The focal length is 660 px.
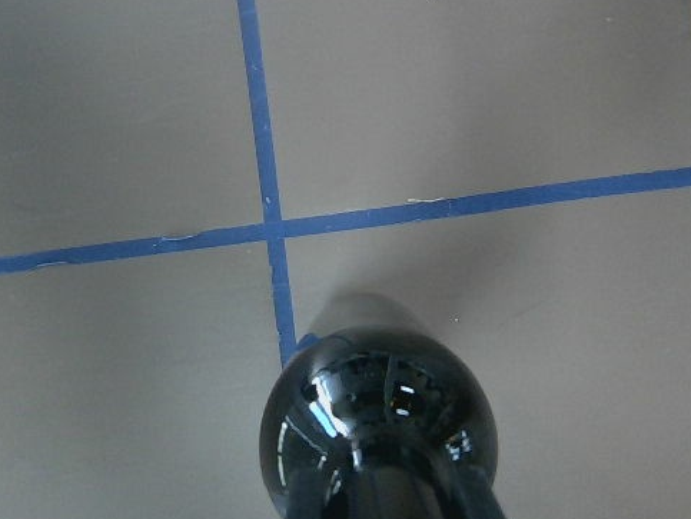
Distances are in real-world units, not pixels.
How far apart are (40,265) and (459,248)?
9.56 inches

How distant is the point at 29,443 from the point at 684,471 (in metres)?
0.374

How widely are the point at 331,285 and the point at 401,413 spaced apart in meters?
0.191

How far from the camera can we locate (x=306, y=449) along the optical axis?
0.608ft

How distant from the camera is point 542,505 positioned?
0.365 metres

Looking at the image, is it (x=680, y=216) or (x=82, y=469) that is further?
(x=82, y=469)

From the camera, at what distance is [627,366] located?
1.170ft

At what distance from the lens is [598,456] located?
0.361m

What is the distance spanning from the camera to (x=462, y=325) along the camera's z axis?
0.364m

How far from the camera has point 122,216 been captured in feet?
1.248

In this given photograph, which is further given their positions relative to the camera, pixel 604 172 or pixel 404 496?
pixel 604 172

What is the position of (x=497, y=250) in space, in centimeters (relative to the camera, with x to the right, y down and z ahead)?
(8.3, -0.5, 36.0)

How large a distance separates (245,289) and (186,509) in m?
0.135

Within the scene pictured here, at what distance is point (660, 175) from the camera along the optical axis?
0.350 meters

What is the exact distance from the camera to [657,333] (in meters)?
0.354

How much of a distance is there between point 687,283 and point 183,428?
29.0 cm

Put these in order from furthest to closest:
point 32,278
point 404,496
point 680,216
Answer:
point 32,278, point 680,216, point 404,496

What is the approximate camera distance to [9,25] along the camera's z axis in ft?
1.251

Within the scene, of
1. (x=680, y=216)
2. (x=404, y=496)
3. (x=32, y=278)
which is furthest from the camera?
(x=32, y=278)

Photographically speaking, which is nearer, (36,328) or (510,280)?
(510,280)

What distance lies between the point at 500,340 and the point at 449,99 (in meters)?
0.135

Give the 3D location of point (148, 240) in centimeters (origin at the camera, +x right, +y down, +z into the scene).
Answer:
(-11.3, -1.1, 38.0)

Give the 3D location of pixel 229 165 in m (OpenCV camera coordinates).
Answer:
(-0.065, -0.053, 0.373)
